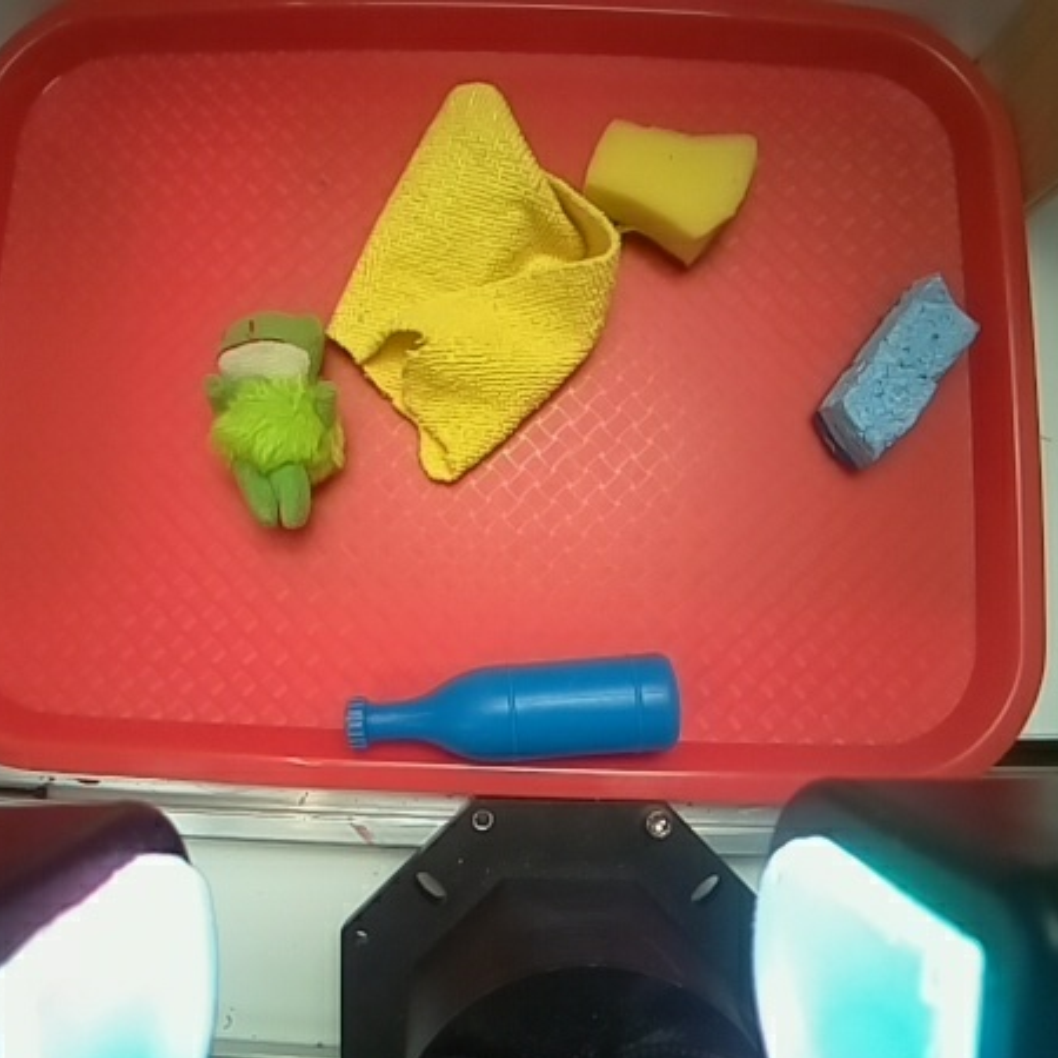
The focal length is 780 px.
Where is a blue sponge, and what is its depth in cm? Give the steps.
Position in the image: (894, 370)
Opposite edges: (835, 457), (953, 299)
Apparent span = sqrt((953 - 835)**2 + (457 - 299)**2) = 197 px
Physical span ~ 7.0 cm
Distance = focal length * physical span / apparent span = 780 * 7.0 / 197 = 27.7 cm
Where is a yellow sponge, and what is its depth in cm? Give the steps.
Position in the image: (673, 186)
Opposite edges: (601, 141), (737, 210)
Apparent span = sqrt((737 - 601)**2 + (210 - 141)**2) = 153 px
Physical span ~ 5.5 cm
Distance = focal length * physical span / apparent span = 780 * 5.5 / 153 = 28.0 cm
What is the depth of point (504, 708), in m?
0.250
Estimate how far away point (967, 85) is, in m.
0.273
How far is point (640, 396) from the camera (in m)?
0.283
